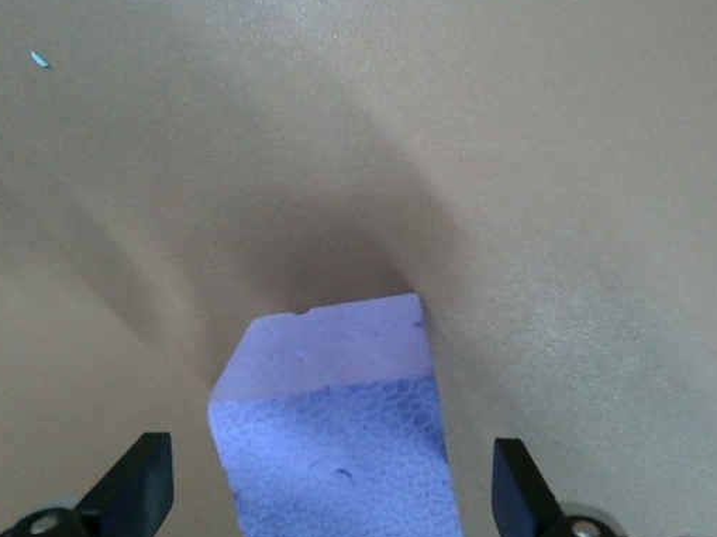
Query: What is the fingertip distance to the purple block in m? Answer in JSON.
Result: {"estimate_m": 0.036}
